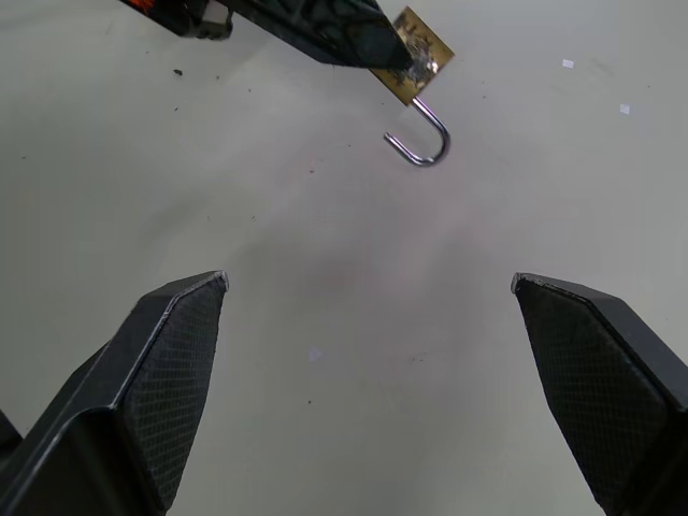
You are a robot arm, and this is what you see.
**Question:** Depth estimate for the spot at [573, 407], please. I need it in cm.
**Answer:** 7.6

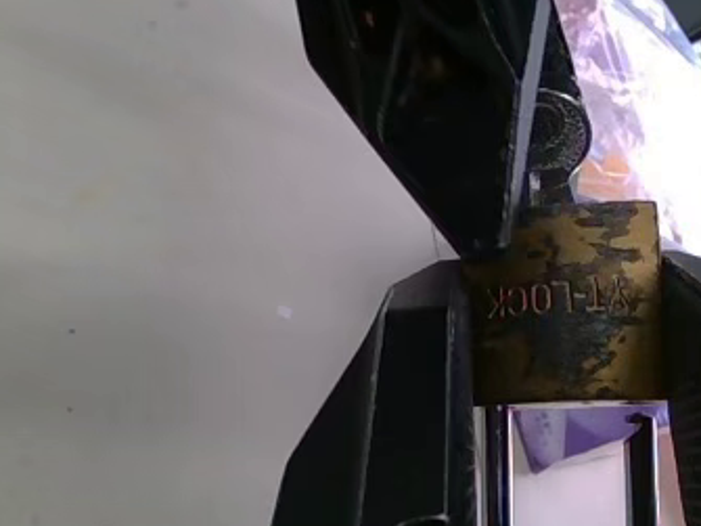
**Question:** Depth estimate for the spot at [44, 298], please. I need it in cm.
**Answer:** 22.9

